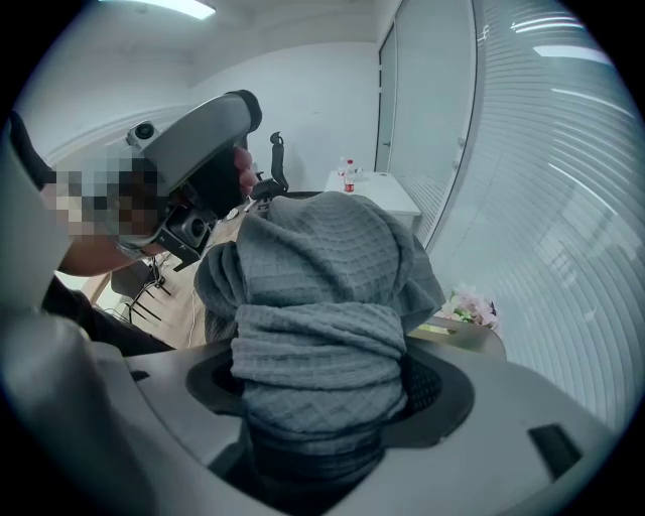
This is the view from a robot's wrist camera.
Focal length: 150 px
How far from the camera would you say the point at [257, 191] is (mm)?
1972

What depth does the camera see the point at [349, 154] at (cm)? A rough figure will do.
212

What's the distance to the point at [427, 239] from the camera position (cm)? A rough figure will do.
72

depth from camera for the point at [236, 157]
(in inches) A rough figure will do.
4

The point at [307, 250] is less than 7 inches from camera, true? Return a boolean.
true

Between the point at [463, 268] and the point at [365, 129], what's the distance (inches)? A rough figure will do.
93

